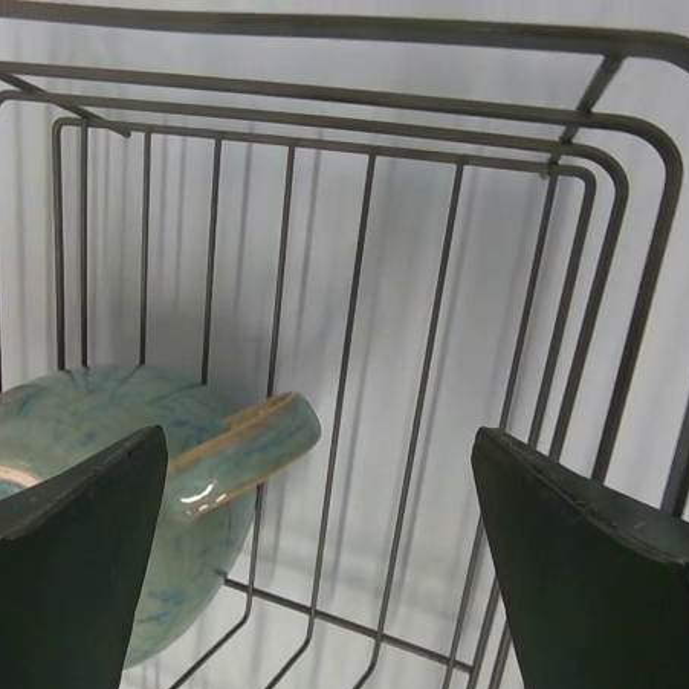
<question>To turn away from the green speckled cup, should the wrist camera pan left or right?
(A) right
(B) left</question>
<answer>A</answer>
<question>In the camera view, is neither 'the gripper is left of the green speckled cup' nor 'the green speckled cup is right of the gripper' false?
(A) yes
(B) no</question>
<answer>B</answer>
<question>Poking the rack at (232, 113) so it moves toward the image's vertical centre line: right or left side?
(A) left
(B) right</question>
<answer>A</answer>
